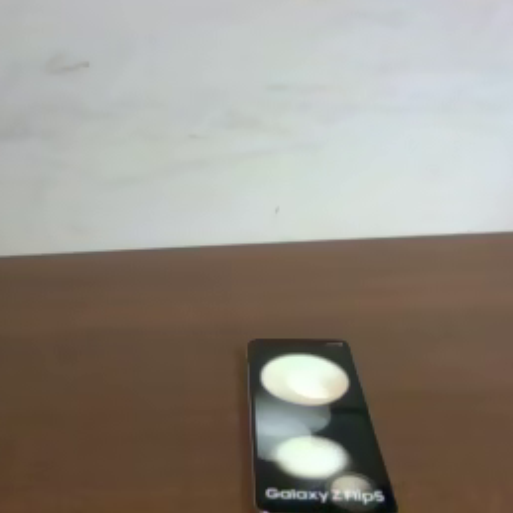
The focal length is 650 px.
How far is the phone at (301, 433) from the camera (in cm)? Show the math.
True span ≈ 7.0 cm
Edge pixels: (252, 436), (373, 430)
Apparent span = sqrt((373 - 252)^2 + (436 - 430)^2) = 121 px
Depth = focal length * true span / apparent span = 650 * 7.0 / 121 = 37.6 cm
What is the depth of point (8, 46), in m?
0.530
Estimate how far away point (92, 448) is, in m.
0.376
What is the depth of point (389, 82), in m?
0.557
